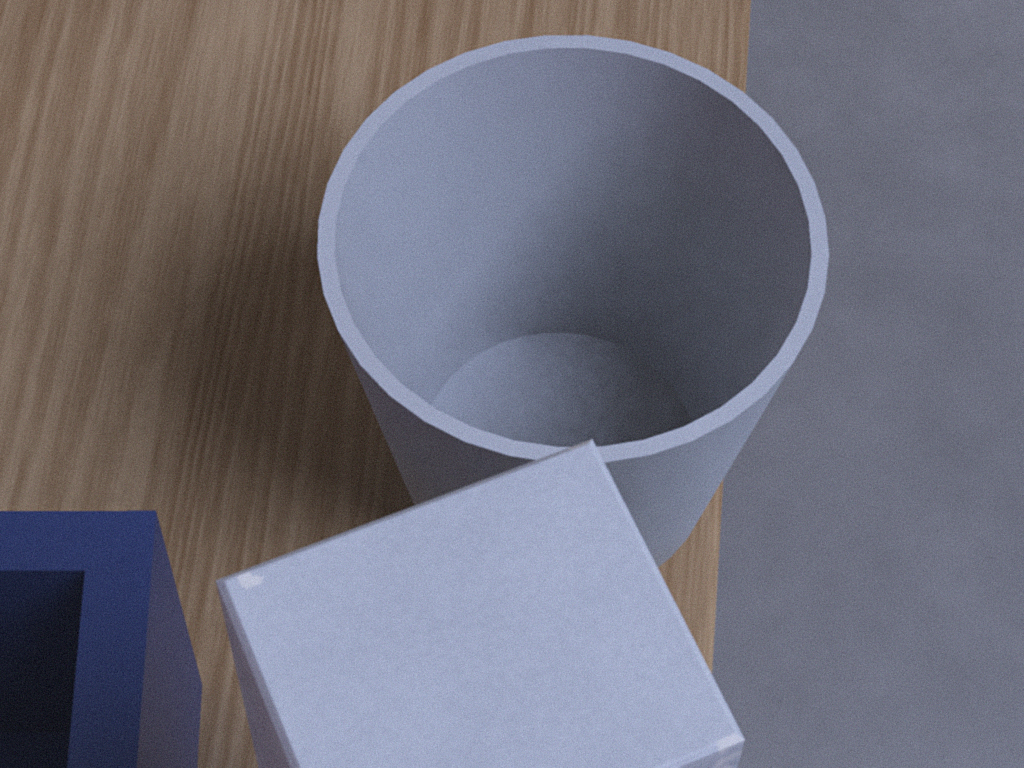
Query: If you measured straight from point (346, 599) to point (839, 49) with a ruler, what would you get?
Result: 131.2 cm
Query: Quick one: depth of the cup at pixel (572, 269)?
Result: 47.3 cm
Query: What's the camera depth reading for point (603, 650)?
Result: 24.3 cm
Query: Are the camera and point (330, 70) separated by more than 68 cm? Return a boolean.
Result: False
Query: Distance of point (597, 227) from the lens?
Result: 46.3 cm
